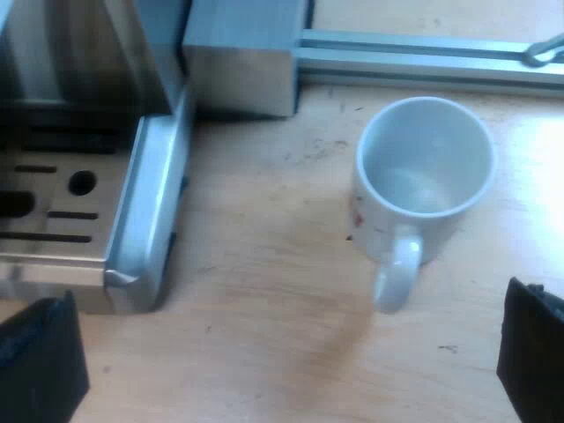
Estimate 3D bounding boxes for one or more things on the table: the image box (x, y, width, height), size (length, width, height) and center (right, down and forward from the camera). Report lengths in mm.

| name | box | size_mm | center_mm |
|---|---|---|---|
| white mug | [349, 97, 147, 216] | [118, 77, 96] | [77, -2, 357] |

